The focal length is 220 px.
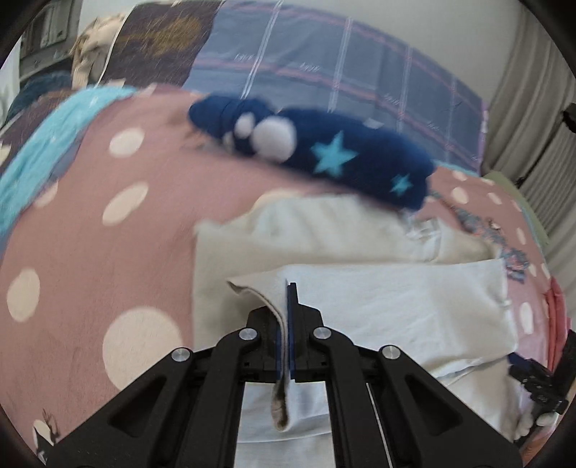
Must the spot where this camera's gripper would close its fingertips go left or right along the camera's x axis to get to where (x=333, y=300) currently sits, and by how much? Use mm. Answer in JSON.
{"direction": "right", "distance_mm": 38}

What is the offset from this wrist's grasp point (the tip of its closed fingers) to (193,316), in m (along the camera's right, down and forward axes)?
(-0.063, 0.022, 0.006)

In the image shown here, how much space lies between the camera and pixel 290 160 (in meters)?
0.275

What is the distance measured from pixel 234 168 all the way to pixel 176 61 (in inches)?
29.12

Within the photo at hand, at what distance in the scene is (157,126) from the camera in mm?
343

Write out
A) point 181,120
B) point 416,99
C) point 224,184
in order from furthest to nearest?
point 416,99
point 181,120
point 224,184

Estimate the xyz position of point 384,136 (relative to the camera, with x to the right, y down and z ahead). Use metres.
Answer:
(0.122, -0.119, 0.235)

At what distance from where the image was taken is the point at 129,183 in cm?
23.8

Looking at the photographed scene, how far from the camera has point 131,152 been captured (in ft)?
0.959

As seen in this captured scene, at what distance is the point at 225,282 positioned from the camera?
0.156m

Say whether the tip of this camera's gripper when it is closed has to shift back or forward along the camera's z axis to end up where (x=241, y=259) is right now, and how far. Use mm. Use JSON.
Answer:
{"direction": "forward", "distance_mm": 42}

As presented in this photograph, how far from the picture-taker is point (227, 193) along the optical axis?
0.769 feet

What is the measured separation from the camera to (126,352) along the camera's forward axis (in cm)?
11.0

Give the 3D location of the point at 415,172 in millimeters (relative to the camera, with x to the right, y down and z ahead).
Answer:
(161, -76, 232)

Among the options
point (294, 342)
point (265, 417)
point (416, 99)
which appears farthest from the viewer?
point (416, 99)

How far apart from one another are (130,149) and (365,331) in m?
0.426

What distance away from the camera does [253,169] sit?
0.273 metres

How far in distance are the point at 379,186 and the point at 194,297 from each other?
0.236 m

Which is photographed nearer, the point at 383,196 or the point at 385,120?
the point at 383,196

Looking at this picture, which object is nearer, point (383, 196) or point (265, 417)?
point (265, 417)

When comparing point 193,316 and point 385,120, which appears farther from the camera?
point 385,120

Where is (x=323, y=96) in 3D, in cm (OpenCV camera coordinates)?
(13.8, -49.3, 67.7)

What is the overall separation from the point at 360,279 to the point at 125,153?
0.397 m

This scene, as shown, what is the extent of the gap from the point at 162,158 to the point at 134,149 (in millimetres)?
88

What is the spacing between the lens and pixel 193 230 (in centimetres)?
19.4

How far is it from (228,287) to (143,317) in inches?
2.82

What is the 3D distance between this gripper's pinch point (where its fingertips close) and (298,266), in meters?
0.051
